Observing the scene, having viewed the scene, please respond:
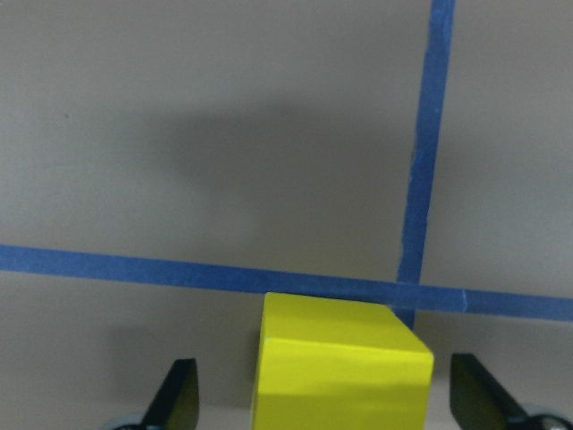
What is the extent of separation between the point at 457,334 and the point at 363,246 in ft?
0.180

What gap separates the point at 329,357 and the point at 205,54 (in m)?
0.121

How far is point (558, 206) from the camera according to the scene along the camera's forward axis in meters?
0.171

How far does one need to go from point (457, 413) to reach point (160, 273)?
120mm

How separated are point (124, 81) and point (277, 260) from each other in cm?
9.2

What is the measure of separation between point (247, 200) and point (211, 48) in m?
0.061

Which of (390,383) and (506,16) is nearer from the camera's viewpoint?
(390,383)

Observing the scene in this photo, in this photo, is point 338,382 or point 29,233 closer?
point 338,382

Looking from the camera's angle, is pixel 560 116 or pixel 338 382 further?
pixel 560 116

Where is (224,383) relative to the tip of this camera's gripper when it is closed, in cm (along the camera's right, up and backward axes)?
(-3.9, -1.1, -1.0)

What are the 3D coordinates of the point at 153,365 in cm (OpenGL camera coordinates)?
(-5.6, -6.2, -16.9)

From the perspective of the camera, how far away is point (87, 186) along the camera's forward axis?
0.163 metres

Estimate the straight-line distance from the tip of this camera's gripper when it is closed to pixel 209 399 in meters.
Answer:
0.050

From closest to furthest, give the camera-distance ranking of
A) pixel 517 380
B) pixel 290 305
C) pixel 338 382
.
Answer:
pixel 338 382, pixel 290 305, pixel 517 380

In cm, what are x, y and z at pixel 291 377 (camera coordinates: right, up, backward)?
(0.0, -4.9, -12.3)

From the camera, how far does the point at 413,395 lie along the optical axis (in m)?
0.124

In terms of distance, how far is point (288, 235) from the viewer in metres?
0.168

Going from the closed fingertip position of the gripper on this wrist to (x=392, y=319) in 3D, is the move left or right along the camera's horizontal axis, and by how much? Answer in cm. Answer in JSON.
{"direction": "right", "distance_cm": 2.6}

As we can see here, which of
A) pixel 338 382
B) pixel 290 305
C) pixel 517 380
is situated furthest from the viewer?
pixel 517 380

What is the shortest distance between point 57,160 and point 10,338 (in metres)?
0.074

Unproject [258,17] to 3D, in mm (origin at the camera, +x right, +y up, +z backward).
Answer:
(-13, 77, -161)

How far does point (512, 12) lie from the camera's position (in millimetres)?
165

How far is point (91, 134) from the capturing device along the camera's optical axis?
0.531 ft

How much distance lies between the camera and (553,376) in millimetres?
177

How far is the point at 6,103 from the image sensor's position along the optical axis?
0.524 feet

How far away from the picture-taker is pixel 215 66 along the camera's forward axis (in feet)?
0.532
